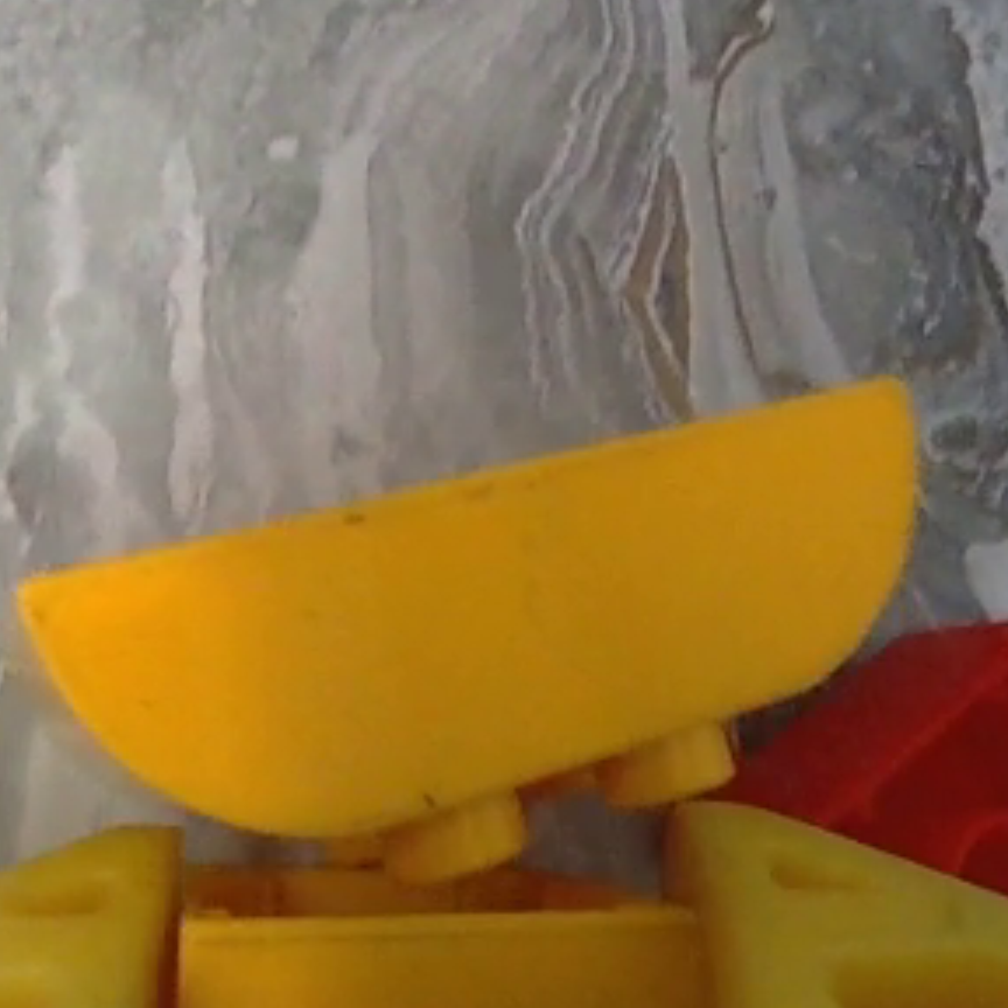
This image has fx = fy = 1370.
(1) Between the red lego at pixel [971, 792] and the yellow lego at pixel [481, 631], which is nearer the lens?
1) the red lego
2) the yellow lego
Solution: 2)
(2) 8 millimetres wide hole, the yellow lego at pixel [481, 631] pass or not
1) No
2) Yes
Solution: 1)
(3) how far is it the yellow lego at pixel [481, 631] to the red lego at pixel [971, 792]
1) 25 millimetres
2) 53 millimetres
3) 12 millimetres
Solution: 2)
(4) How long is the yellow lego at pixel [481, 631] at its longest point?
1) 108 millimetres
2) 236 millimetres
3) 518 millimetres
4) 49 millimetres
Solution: 4)
